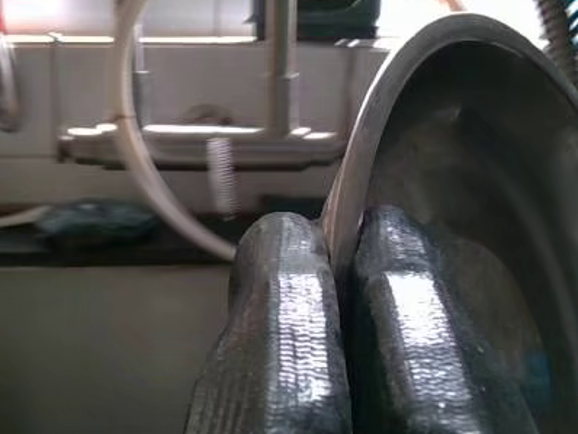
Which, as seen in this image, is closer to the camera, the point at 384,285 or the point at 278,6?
the point at 384,285

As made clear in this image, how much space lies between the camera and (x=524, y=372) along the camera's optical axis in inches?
7.44

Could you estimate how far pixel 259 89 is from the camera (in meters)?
0.379

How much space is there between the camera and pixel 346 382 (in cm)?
6.3

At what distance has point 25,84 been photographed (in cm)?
38.1

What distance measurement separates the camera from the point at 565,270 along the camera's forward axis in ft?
0.632

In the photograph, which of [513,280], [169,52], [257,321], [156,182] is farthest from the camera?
[169,52]

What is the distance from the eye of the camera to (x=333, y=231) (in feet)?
0.290

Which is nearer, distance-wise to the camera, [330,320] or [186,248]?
[330,320]

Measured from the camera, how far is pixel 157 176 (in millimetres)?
345

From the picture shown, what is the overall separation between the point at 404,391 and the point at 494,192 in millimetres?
139

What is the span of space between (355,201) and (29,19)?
36.8 cm

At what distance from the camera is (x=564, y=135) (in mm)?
179

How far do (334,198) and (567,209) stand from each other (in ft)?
0.424

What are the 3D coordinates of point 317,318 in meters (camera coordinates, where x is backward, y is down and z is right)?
(-0.067, 0.012, 0.003)

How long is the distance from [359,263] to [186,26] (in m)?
0.343

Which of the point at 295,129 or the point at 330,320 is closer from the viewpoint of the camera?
the point at 330,320

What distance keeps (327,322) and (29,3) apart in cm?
39.2

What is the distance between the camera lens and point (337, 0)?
389 millimetres

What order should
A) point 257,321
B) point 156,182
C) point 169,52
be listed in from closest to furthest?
point 257,321 → point 156,182 → point 169,52

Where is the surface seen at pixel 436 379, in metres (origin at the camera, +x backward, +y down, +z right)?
(-0.061, 0.017, 0.016)

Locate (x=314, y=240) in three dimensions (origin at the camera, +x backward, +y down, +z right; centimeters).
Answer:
(-8.4, 0.3, 0.4)

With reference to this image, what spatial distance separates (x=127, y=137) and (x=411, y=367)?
0.306 metres
